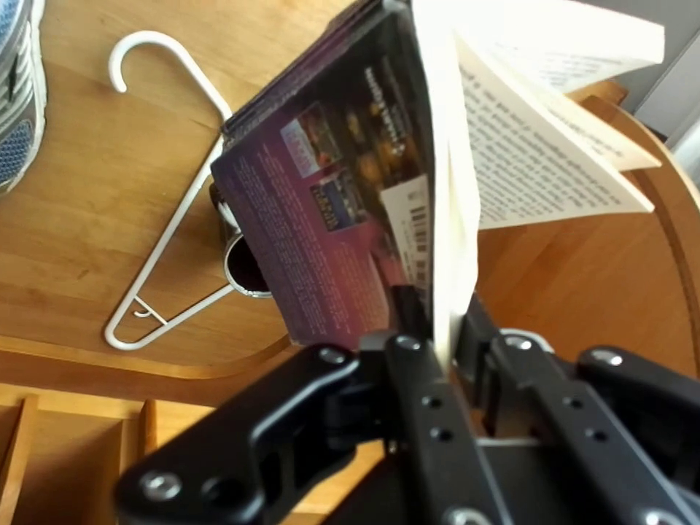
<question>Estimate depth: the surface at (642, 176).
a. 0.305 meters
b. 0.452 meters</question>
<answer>b. 0.452 meters</answer>
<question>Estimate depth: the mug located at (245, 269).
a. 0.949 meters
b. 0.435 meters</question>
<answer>b. 0.435 meters</answer>
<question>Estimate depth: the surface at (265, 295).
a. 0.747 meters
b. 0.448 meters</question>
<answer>b. 0.448 meters</answer>
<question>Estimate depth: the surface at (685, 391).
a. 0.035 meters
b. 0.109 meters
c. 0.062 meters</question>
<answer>b. 0.109 meters</answer>
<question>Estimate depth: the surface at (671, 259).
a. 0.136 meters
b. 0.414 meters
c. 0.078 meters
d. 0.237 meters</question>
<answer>b. 0.414 meters</answer>
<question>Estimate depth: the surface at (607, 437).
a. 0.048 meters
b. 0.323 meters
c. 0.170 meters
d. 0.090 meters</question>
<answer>d. 0.090 meters</answer>
